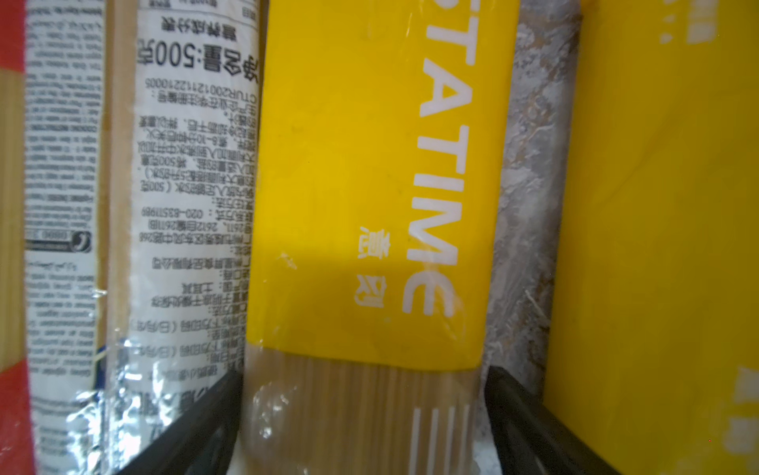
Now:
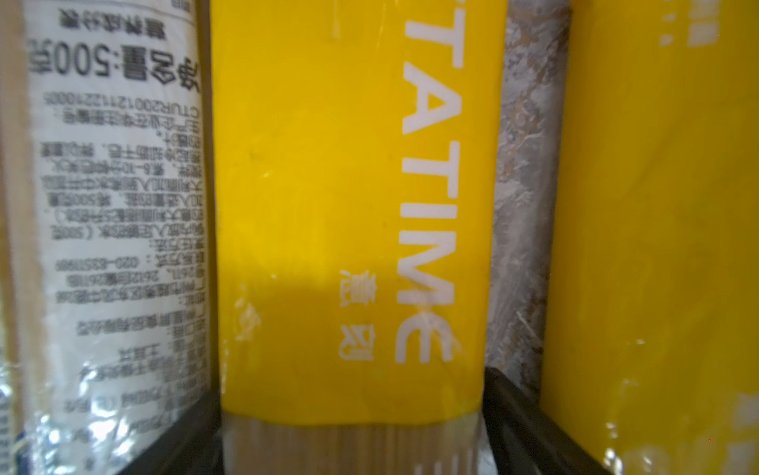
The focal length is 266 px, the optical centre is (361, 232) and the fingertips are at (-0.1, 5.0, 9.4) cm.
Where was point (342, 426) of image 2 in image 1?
[351, 362]
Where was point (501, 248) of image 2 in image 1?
[511, 230]
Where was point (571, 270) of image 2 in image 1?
[575, 248]
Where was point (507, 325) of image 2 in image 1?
[515, 302]
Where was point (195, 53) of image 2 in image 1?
[257, 52]
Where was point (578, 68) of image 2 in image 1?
[585, 67]
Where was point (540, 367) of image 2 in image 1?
[546, 346]
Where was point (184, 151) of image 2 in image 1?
[243, 129]
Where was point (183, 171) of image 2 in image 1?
[241, 145]
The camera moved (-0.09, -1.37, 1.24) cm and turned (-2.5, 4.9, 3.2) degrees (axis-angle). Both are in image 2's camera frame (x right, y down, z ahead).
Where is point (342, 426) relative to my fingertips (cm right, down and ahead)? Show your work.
Same point in image 1: (351, 362)
Lens distortion: small
Corrected for the turn = (351, 362) rotated by (2.5, -4.9, -3.2) degrees = (335, 350)
Disparity in y = 350 - 426 = -76 px
Pixels from centre = 350 - 232 = 118 px
Depth = (focal length · move down - pixels from centre · move ahead) / disparity = (266 · (-1.37) - 118 · 1.24) / (-76) = (-364.42 - 146.32) / (-76) = -510.74 / (-76) = 6.7 cm
Right of the camera ≈ -0.5 cm
Down from the camera ≈ 4.6 cm
Offset = (right, down, depth) - fingertips = (-0.5, 4.6, 6.7) - (-0.1, 5.0, 9.4) = (-0.4, -0.4, -2.7) cm
Between the fingers? maybe
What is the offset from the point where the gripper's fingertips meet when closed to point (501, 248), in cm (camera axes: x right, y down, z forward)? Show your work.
Same point in image 1: (511, 230)
Lens distortion: small
Corrected for the turn = (511, 230) rotated by (2.5, -4.9, -3.2) degrees = (482, 211)
Disparity in y = 211 - 248 = -37 px
Pixels from centre = 211 - 232 = -21 px
Depth = (focal length · move down - pixels from centre · move ahead) / disparity = (266 · (-1.37) - (-21) · 1.24) / (-37) = (-364.42 - (-26.04)) / (-37) = -338.38 / (-37) = 9.1 cm
Right of the camera = (x - centre x) · depth / focal length = (501 - 361) · 9.1 / 266 = 4.8 cm
Down from the camera = (y - centre y) · depth / focal length = (248 - 232) · 9.1 / 266 = 0.5 cm
Offset = (right, down, depth) - fingertips = (4.8, 0.5, 9.1) - (-0.1, 5.0, 9.4) = (4.9, -4.5, -0.3) cm
Between the fingers? no
